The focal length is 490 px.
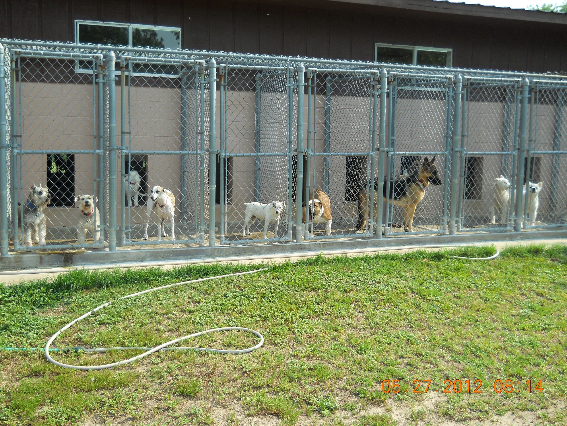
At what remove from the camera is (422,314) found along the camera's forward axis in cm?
517

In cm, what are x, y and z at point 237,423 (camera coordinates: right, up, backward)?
(-31, -145, -334)

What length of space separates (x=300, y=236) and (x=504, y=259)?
3020 millimetres

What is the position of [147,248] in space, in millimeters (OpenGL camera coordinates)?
(-1854, -481, -6637)

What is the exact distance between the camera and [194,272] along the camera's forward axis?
237 inches

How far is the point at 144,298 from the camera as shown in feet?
17.2

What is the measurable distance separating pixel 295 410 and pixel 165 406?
0.94m

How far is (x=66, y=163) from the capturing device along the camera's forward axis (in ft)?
30.7

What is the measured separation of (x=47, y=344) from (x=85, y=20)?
6.39m

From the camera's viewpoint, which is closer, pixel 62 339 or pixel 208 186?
pixel 62 339

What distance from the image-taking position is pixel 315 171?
24.5 feet

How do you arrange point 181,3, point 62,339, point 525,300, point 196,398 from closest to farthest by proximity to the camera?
point 196,398 → point 62,339 → point 525,300 → point 181,3

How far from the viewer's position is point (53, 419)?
3299 mm

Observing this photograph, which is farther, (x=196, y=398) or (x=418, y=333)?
(x=418, y=333)

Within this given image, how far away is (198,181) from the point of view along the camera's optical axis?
7547 millimetres

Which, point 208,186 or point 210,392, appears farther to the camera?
point 208,186

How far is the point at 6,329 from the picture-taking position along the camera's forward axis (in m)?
4.48

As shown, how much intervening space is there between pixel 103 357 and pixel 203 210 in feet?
9.81

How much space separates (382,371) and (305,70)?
451 cm

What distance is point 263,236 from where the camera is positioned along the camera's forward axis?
25.0ft

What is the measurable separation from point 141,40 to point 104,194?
141 inches

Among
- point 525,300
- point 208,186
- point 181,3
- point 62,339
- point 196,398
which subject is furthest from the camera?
point 181,3

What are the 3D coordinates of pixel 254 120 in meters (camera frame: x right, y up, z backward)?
(-0.57, 1.80, -9.48)
